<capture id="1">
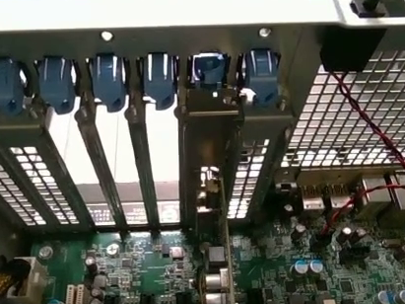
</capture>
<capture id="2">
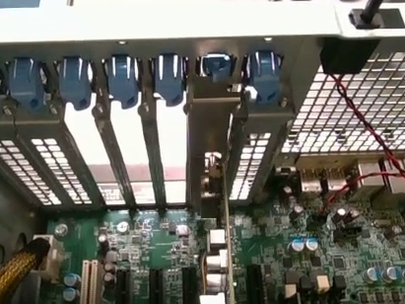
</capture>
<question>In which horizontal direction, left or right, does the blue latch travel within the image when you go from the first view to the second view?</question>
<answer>left</answer>
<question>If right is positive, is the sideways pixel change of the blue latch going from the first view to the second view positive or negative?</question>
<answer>negative</answer>
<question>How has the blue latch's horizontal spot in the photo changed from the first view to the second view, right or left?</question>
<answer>left</answer>
